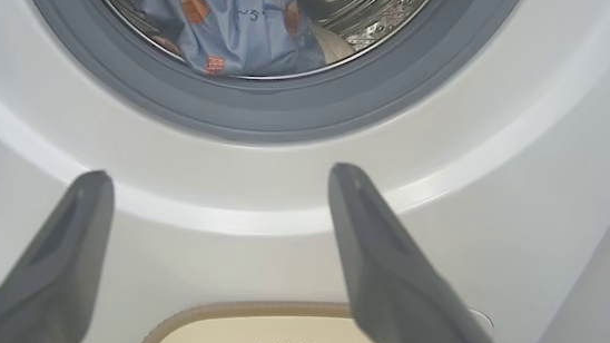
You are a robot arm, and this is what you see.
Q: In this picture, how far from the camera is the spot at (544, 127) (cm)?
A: about 39.4 centimeters
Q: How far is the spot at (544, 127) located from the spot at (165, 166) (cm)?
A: about 27.0 centimeters
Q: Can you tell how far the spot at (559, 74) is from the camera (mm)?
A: about 381 millimeters
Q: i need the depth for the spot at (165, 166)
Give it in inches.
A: about 15.6 inches
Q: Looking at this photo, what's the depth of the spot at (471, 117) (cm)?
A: about 40.0 centimeters
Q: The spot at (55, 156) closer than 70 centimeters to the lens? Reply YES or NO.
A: YES
